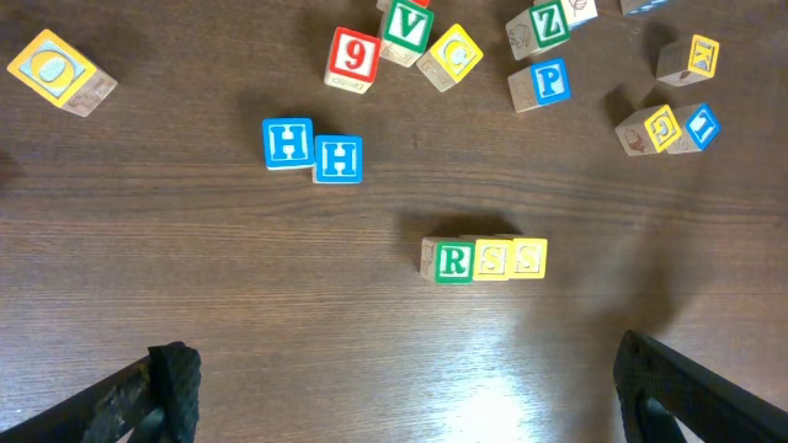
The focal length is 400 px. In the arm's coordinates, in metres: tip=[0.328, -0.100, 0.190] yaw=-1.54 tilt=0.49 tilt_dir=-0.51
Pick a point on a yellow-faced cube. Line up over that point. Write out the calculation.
Yellow-faced cube: pixel (526, 262)
Spot straight below the gripper: (317, 256)
Error right in the picture ≈ 0.155 m
Error up in the picture ≈ -0.004 m
Picture right, in the arm's axes = (cos(yaw), sin(yaw)) = (cos(-1.54), sin(-1.54)) = (0.031, -1.000)
Picture up, in the arm's axes = (-sin(yaw), cos(yaw)) = (1.000, 0.031)
Move = error right · picture right + error up · picture up = 0.155 · (0.031, -1.000) + (-0.004) · (1.000, 0.031) = (0.001, -0.155) m
Target = tip + move = (0.328, -0.100) + (0.001, -0.155) = (0.329, -0.255) m
Length of the move = √(0.001² + (-0.155)²) = 0.155 m
Lined up already (within 0.02 m)? 0.155 ≥ 0.02, so no
